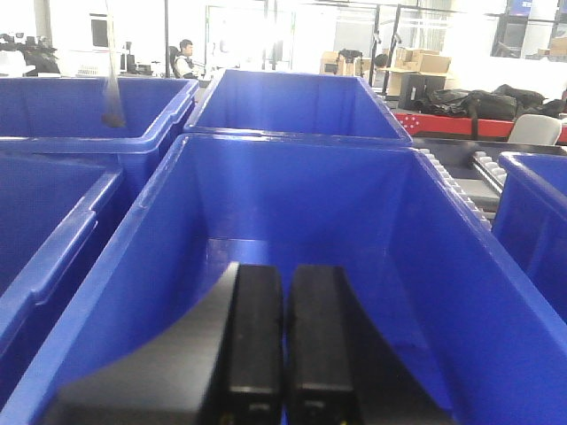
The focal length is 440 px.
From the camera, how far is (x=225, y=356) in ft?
0.26

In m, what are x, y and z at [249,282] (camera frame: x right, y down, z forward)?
(-0.006, 0.022, 0.108)

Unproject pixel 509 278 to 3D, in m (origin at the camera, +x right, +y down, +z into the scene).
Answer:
(0.195, 0.071, 0.363)

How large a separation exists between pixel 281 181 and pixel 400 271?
0.21 m

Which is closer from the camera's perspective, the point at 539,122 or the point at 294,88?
the point at 294,88

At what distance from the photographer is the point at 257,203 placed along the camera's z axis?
25.94 inches

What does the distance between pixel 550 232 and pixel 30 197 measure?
0.62 m

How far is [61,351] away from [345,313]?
0.23 meters

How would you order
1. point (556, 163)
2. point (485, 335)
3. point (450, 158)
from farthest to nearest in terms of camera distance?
point (450, 158), point (556, 163), point (485, 335)

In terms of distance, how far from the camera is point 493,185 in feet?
3.28

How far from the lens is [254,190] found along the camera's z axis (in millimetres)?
650

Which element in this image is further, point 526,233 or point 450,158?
point 450,158

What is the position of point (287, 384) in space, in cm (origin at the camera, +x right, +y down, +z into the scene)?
(0.3, 3.4, 7.9)

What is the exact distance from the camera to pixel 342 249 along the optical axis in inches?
26.62

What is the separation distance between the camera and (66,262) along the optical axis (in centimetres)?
36.1

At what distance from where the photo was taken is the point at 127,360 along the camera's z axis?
2.83 inches

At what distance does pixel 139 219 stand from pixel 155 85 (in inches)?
19.45

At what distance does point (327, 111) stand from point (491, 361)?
2.547ft

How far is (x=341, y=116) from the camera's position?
106.7 cm

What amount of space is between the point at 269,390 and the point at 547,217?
56.4cm

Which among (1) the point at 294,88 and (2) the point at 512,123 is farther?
(2) the point at 512,123

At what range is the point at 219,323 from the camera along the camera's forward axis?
3.45 inches

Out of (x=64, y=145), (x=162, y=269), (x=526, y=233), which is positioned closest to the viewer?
(x=162, y=269)
